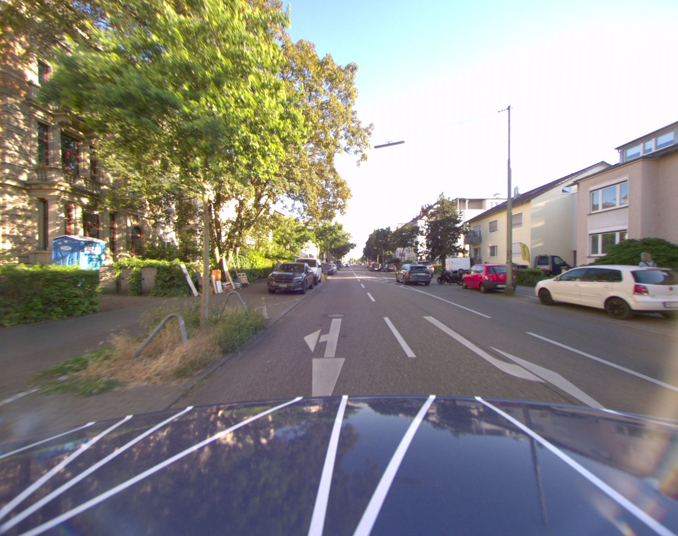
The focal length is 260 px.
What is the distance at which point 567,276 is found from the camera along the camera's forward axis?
28.2ft

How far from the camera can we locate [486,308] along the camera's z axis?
365 inches

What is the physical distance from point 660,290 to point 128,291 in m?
17.4

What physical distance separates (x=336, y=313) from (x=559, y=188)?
29.4 m

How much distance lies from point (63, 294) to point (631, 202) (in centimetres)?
2681

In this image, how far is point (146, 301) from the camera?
10.5 meters

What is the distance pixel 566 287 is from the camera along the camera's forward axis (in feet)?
27.5

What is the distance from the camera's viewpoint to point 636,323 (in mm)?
6922

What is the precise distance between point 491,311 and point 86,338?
11082 mm

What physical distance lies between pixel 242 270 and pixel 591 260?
961 inches

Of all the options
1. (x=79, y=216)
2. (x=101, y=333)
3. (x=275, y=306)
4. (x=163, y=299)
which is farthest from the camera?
(x=79, y=216)

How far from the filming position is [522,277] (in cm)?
1614

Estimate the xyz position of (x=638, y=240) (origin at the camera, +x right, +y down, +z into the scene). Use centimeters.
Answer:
(1807, -168, 1509)

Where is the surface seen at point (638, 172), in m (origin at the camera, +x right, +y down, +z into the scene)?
(18.05, -5.74, 15.07)

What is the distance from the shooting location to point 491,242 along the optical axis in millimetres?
32892

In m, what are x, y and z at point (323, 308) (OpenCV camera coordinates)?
(-0.57, 1.50, 9.57)

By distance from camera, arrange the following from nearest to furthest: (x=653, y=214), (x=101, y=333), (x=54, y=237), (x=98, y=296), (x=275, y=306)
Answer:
(x=101, y=333) → (x=98, y=296) → (x=275, y=306) → (x=54, y=237) → (x=653, y=214)

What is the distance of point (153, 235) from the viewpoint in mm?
19462

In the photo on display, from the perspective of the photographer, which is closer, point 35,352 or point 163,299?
point 35,352

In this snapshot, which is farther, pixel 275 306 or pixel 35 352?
pixel 275 306

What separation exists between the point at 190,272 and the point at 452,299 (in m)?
12.1

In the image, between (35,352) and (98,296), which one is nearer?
(35,352)

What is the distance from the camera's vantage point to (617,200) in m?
16.4
